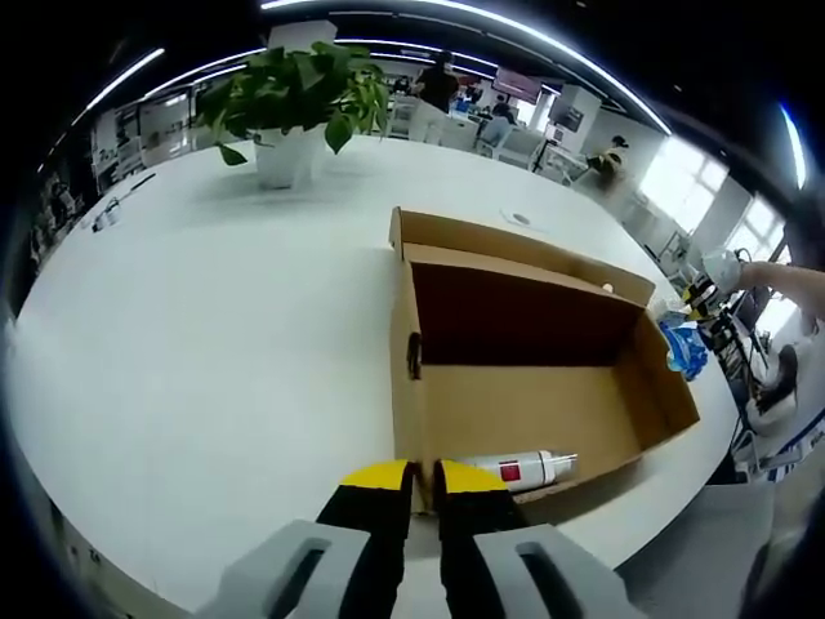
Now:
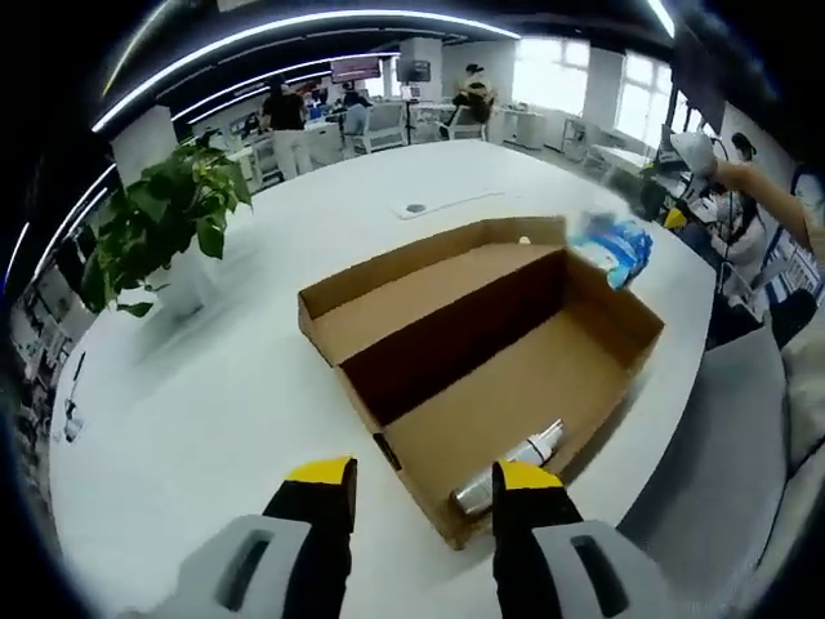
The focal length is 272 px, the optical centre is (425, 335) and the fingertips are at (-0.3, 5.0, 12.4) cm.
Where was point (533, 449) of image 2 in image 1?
[540, 466]
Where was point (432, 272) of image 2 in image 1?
[518, 265]
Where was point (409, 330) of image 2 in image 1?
[489, 278]
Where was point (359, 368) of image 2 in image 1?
[426, 281]
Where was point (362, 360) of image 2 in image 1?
[434, 274]
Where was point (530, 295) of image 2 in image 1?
[595, 331]
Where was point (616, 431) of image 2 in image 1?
[614, 500]
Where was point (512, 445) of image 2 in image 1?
[523, 449]
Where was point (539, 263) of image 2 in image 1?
[618, 305]
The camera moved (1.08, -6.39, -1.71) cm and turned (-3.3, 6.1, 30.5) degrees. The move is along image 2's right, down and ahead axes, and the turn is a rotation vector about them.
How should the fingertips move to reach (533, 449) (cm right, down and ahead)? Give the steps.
Same point in image 1: (540, 466)
Lens distortion: too large to triangulate
Depth ≈ 20.5 cm
Right of the camera ≈ 9.2 cm
Down from the camera ≈ 9.7 cm
From the fingertips = (right, down, depth) - fingertips = (9.2, 9.7, 20.5) - (-0.3, 5.0, 12.4) = (9.5, 4.7, 8.1) cm
Between the fingers? no
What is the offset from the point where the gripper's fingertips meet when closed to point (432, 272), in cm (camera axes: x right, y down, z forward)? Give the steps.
Same point in image 1: (518, 265)
Lens distortion: too large to triangulate
Depth ≈ 33.8 cm
Right of the camera = (x - centre x) * depth / focal length = (432 - 425) * 33.8 / 272 = 0.9 cm
Down from the camera = (y - centre y) * depth / focal length = (272 - 335) * 33.8 / 272 = -7.8 cm
From the fingertips = (right, down, depth) - fingertips = (0.9, -7.8, 33.8) - (-0.3, 5.0, 12.4) = (1.2, -12.8, 21.4) cm
Between the fingers? no
